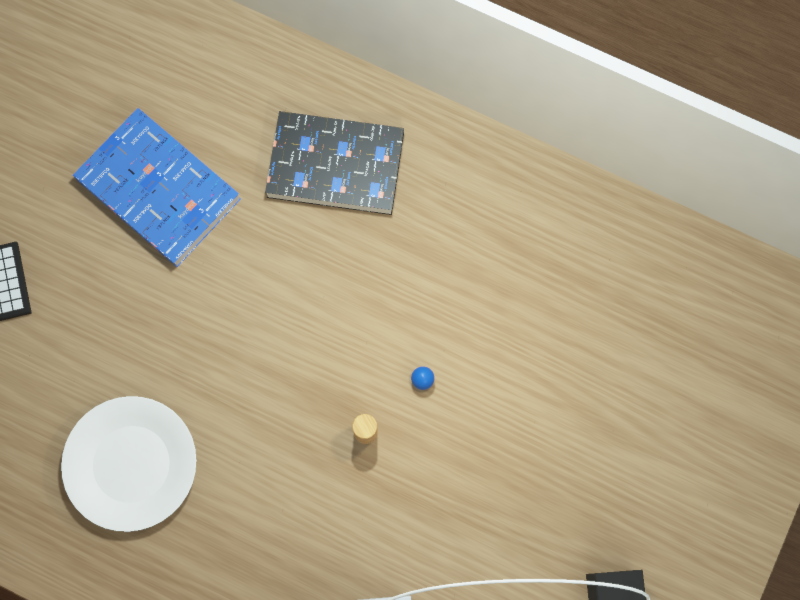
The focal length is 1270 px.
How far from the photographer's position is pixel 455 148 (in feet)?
7.38

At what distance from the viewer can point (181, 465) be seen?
211.3cm

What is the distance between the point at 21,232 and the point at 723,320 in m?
1.23

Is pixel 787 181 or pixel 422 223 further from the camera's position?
pixel 422 223

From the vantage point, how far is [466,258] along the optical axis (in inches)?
86.86

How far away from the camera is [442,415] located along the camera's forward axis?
2146 millimetres

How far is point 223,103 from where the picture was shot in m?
2.27

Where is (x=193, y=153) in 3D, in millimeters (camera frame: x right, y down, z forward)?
(-366, -260, 2246)

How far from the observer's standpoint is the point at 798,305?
7.186 ft

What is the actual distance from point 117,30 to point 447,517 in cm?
105.3

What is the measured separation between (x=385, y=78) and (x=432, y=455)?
2.234 feet

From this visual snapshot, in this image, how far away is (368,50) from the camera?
2.23 m

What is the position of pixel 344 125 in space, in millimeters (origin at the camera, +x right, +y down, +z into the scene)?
(-98, -307, 2226)

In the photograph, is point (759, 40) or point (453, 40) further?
point (759, 40)

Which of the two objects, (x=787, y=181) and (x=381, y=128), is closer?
(x=787, y=181)

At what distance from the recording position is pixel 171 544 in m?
2.10

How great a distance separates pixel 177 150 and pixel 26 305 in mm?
372
